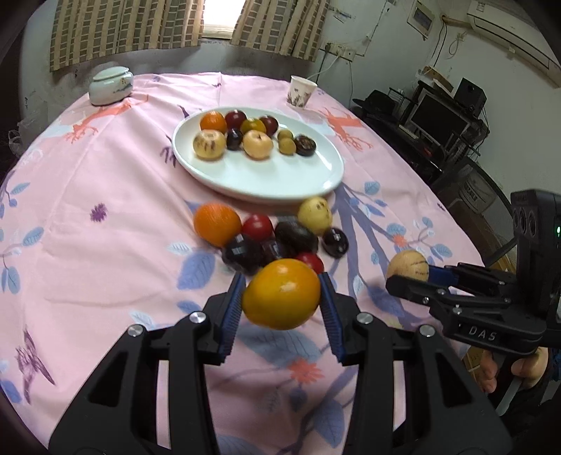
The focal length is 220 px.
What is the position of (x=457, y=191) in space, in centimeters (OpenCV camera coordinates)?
(105.3, -18.0, 95.9)

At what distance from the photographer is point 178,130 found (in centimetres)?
26.2

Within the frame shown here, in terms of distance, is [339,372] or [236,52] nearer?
[339,372]

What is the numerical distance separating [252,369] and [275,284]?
0.298 feet

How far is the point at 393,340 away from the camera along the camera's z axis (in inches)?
2.51

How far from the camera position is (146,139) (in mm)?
282

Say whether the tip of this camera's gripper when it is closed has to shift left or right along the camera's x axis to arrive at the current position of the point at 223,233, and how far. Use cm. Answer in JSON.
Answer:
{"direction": "left", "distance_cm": 4.9}

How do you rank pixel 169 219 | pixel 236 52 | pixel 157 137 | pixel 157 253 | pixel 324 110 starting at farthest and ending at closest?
1. pixel 236 52
2. pixel 324 110
3. pixel 157 137
4. pixel 169 219
5. pixel 157 253

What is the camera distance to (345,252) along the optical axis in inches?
8.81

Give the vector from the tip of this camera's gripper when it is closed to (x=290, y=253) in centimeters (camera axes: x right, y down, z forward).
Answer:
(0.9, -0.6, 6.5)

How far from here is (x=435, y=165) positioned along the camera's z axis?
32.22 inches

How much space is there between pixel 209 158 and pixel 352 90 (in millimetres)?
1388

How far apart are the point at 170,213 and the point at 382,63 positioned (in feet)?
5.372

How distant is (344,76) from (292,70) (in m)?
0.366

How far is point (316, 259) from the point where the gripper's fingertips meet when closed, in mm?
70

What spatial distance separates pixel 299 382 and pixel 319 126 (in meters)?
0.484

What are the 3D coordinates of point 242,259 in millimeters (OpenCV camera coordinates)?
(-31, 31, 173)

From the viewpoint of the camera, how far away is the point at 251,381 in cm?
12.5

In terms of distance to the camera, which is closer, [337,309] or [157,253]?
[337,309]

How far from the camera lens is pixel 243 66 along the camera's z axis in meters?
0.959

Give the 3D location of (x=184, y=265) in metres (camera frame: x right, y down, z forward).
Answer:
(-0.087, 0.039, 0.180)

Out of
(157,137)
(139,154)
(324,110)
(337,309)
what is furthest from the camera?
(324,110)

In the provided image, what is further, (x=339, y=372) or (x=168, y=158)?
(x=168, y=158)

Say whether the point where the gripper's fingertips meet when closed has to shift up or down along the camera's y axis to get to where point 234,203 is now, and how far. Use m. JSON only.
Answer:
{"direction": "up", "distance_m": 0.056}

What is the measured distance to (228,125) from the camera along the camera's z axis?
323mm

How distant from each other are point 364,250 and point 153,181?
0.274m

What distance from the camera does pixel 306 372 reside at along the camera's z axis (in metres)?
0.138
